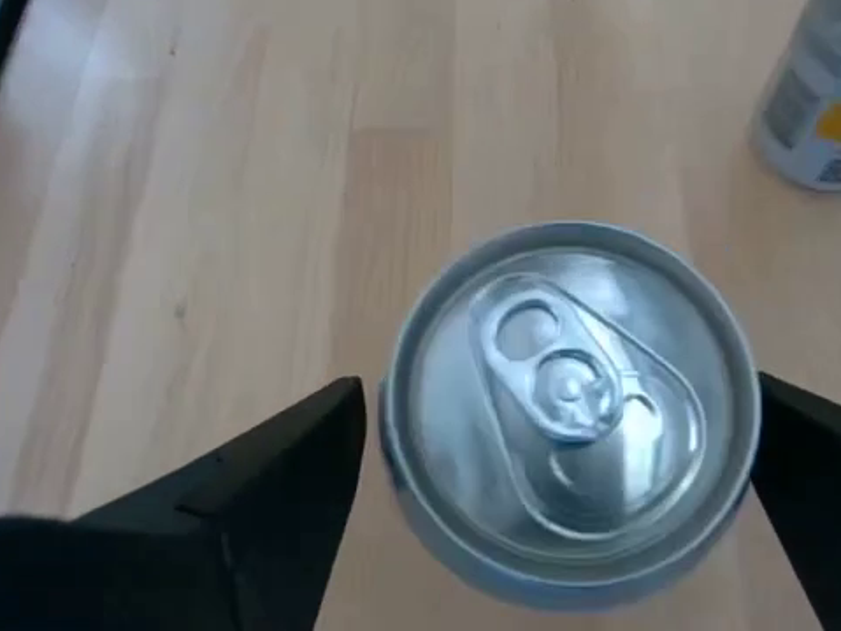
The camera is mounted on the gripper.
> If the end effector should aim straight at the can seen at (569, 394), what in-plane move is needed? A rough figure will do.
right by 1 mm / up by 14 mm
